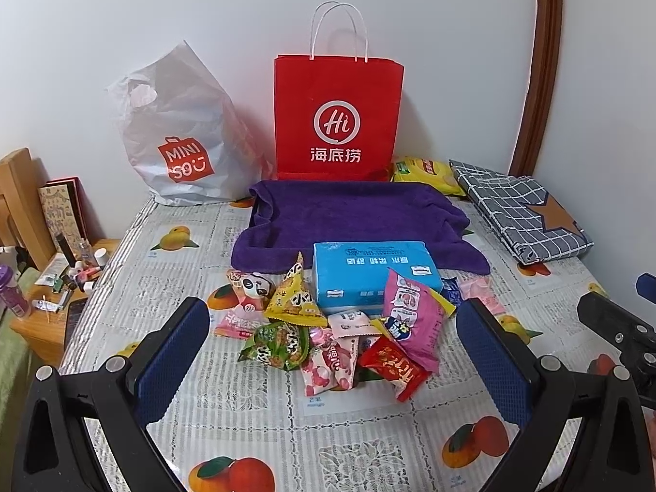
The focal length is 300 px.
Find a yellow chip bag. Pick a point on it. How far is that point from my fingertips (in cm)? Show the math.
Where the fingertips would meet: at (333, 293), depth ≈ 13.1 cm
Yellow chip bag: at (291, 303), depth ≈ 31.3 cm
Forward = object depth - fingertip depth = 31.3 - 13.1 = 18.2 cm
Right of the fingertips ≈ -4.6 cm
Down from the fingertips ≈ 6.1 cm
Straight-line distance = √(forward² + right² + down²) = √(18.2² + (-4.6)² + 6.1²) = 19.7 cm
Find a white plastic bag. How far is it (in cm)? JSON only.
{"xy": [186, 141], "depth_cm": 46.1}
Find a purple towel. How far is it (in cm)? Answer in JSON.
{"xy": [296, 214], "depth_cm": 54.2}
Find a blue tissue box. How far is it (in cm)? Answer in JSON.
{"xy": [350, 273], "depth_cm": 34.6}
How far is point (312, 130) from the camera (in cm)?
53.2
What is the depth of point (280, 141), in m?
0.539
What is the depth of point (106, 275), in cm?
36.9
